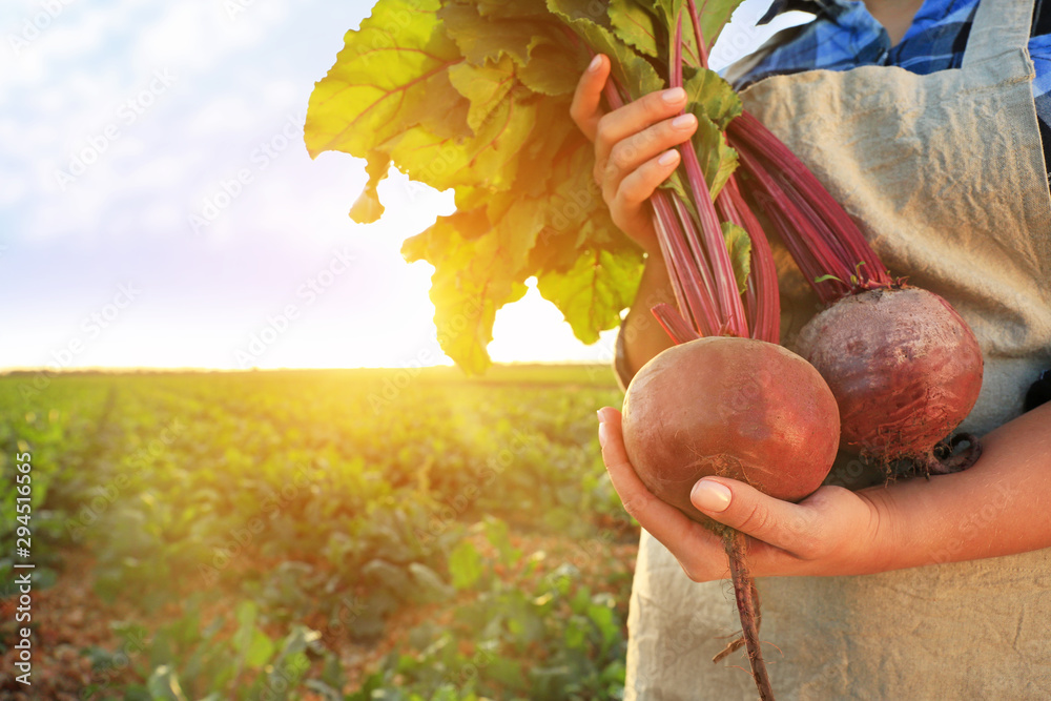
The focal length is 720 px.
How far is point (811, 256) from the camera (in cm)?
46.2
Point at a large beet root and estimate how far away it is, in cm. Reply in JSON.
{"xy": [730, 419], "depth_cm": 38.0}
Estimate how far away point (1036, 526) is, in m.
0.388
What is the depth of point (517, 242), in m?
0.556
